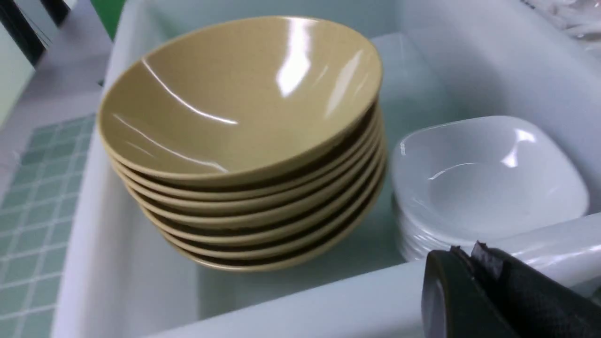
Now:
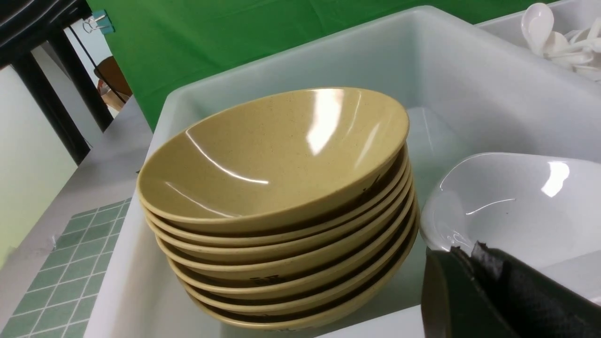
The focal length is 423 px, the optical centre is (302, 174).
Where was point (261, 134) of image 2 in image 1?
[231, 66]
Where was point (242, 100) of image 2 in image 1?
[210, 14]
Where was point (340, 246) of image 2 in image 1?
[308, 202]
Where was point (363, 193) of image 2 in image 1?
[333, 151]
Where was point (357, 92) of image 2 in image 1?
[332, 27]
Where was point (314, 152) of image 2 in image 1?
[287, 89]
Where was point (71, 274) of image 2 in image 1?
[37, 193]
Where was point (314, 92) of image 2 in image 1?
[287, 20]
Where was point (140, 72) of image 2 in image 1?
out of view
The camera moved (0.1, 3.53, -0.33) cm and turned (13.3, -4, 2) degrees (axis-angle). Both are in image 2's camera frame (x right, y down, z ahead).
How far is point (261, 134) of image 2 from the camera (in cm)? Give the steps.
Match in image 1: (231, 66)
Lens distortion: small
With the camera's turn undone = (231, 66) rotated by (-13.3, 4, -2) degrees = (261, 169)
Disparity in y = 169 - 134 = 35 px
Pixels from centre = 169 - 174 = -5 px
Depth = (focal length × move down - pixels from centre × move ahead) / disparity = (423 × 3.53 - (-5) × (-0.33)) / 35 = (1493.19 - 1.65) / 35 = 1491.54 / 35 = 42.6 cm
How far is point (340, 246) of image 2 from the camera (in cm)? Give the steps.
Match in image 1: (308, 202)
Lens distortion: small
With the camera's turn undone = (308, 202) rotated by (-13.3, 4, -2) degrees = (341, 304)
Disparity in y = 304 - 246 = 58 px
Pixels from centre = 304 - 174 = 130 px
Depth = (focal length × move down - pixels from centre × move ahead) / disparity = (423 × 3.53 - 130 × (-0.33)) / 58 = (1493.19 - (-42.9)) / 58 = 1536.09 / 58 = 26.5 cm
